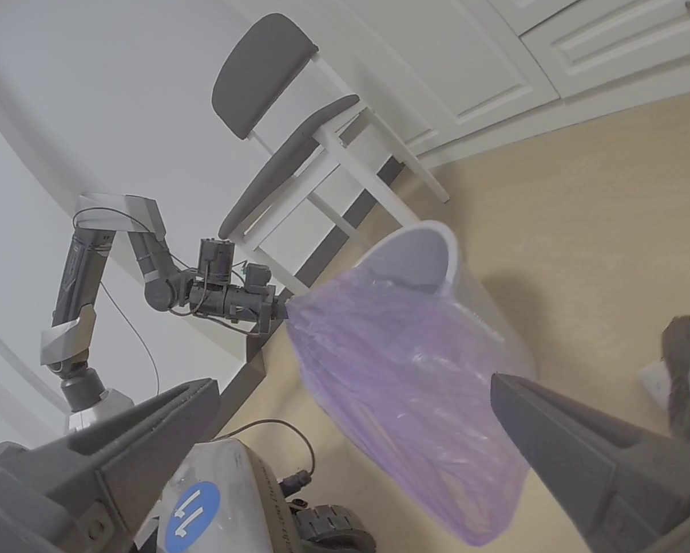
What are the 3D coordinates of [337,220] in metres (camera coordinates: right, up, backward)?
(-0.026, 0.192, -1.009)

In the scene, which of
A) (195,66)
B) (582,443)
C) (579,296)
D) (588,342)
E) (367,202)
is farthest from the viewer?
(367,202)

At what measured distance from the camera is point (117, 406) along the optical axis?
47.9 centimetres

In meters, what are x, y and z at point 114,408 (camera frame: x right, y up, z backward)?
(-0.440, -0.267, -0.468)

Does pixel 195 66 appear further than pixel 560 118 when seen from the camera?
Yes

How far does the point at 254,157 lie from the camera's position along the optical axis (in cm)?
112.9

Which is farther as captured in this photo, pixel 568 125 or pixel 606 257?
pixel 568 125

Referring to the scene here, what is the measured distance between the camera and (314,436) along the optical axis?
0.642 meters

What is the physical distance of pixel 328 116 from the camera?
474mm

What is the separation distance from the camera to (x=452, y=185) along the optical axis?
919 mm

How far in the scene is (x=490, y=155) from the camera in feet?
2.729

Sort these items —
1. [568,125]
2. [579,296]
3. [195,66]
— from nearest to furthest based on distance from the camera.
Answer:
1. [579,296]
2. [568,125]
3. [195,66]

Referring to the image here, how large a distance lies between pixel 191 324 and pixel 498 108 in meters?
1.225

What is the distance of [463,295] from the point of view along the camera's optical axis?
0.836 ft

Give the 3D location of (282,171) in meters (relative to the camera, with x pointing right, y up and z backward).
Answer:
(-0.114, 0.190, -0.512)

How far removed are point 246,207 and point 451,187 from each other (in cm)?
67.1

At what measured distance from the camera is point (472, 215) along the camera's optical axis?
71.9 centimetres

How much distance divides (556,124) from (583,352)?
0.614 metres

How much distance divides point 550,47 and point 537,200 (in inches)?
13.33

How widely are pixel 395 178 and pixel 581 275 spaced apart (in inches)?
47.96

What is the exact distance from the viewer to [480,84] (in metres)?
0.643

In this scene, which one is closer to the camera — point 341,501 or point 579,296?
point 579,296

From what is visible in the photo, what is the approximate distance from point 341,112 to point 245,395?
1.043m
